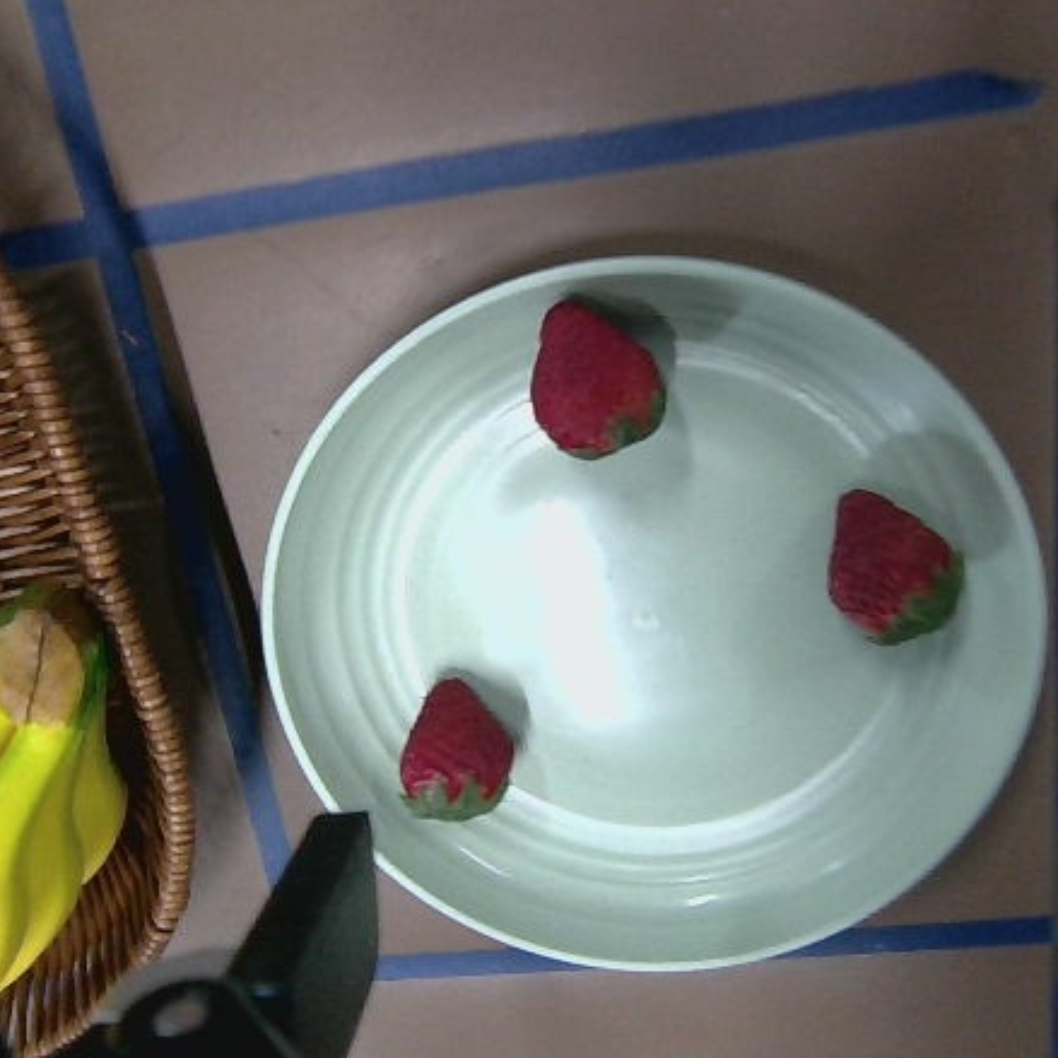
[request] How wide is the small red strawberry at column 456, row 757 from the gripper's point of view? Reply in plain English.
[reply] I'd estimate 2.8 cm.
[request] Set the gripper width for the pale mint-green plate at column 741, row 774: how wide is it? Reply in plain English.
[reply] It's about 19.4 cm across.
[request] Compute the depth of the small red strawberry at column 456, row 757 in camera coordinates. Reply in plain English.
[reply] I'd estimate 29.4 cm.
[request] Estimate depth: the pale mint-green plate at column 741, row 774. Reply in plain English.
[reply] 31.5 cm from the camera.
